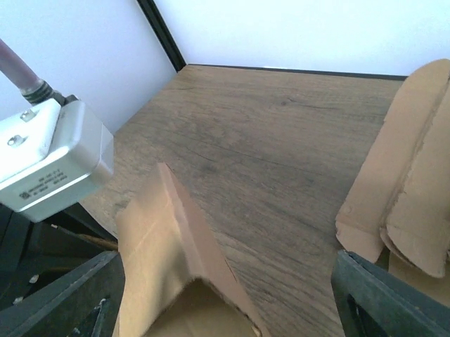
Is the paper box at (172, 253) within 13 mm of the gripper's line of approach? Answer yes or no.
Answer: no
